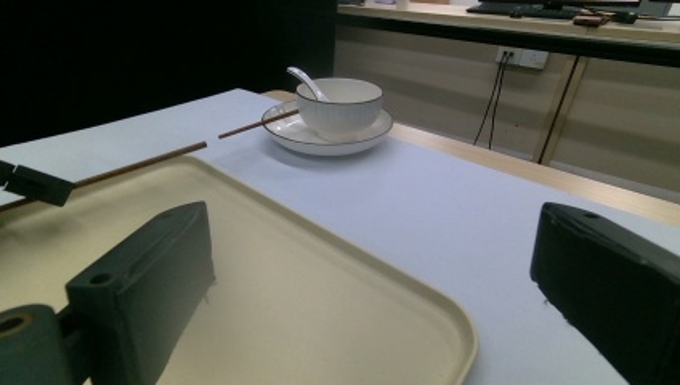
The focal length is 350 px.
more distant: the surface at column 64, row 236 or the surface at column 427, row 145 = The surface at column 427, row 145.
line length the surface at column 570, row 161 to the surface at column 167, row 228 = 1.671 m.
greater camera distance (the surface at column 419, row 344, the surface at column 486, row 77) = The surface at column 486, row 77.
